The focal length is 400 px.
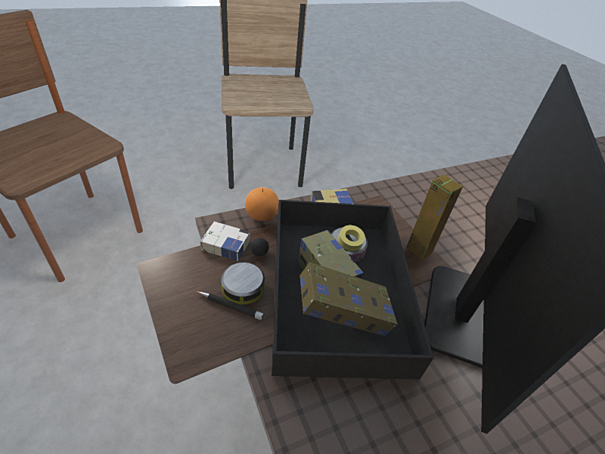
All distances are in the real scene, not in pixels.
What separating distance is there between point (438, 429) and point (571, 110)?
535 mm

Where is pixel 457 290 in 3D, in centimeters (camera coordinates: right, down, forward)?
(32.8, 13.5, 83.4)

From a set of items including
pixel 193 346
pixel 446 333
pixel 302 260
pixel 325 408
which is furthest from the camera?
pixel 302 260

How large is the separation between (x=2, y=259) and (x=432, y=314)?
1.753 metres

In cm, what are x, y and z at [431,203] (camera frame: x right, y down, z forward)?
(26.7, -4.8, 81.9)

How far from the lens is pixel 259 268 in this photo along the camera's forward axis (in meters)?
0.795

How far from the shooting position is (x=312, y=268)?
67.8 centimetres

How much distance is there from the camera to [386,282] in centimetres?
84.2

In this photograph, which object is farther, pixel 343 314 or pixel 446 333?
pixel 446 333

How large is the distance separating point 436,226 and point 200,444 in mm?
980

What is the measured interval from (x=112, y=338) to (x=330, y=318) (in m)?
1.117

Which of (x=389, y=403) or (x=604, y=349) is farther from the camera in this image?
(x=604, y=349)

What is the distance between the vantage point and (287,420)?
625 millimetres

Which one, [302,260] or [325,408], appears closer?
[325,408]

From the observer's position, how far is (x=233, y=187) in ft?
7.012

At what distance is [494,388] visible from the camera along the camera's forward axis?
0.553 metres

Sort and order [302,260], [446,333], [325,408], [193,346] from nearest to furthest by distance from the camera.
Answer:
[325,408], [193,346], [446,333], [302,260]

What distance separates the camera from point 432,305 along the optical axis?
80.0 centimetres

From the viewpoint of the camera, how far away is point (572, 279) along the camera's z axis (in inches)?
17.27

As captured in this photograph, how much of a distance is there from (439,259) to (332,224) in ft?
0.849

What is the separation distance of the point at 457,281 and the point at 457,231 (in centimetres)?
18.2

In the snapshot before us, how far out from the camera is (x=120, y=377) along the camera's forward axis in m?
1.345

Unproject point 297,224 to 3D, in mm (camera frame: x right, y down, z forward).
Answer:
(-12, -6, 944)
